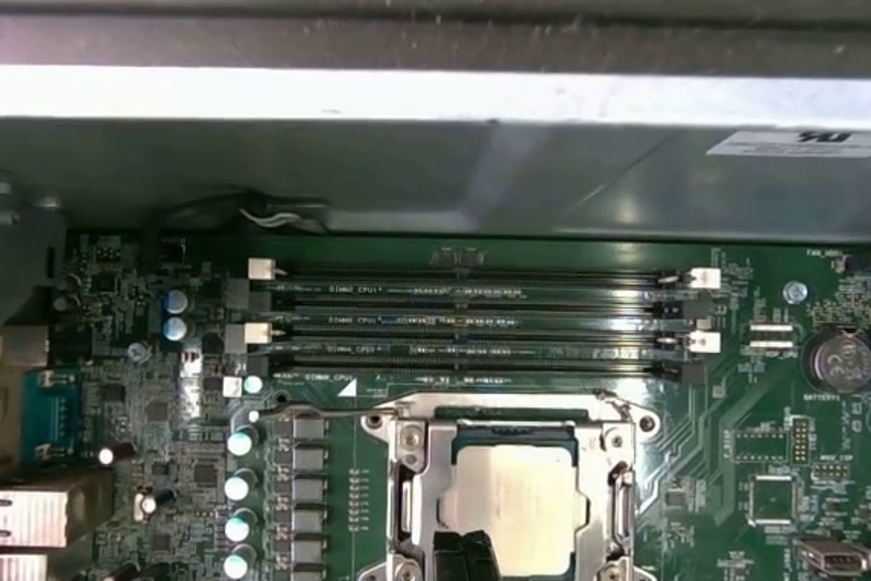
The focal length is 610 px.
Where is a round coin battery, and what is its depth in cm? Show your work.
Location: (839, 355)
Edges: (838, 327), (838, 393)
Apparent size = 393 - 327 = 66 px
True size ≈ 2.2 cm
Distance = focal length × true size / apparent size = 610 × 2.2 / 66 = 20.3 cm
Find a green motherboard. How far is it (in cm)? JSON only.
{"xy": [707, 549], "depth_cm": 20.8}
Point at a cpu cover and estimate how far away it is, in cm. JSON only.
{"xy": [415, 495], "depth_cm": 20.0}
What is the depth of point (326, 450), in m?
0.204
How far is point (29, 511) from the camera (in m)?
0.177
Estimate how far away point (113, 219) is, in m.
0.189
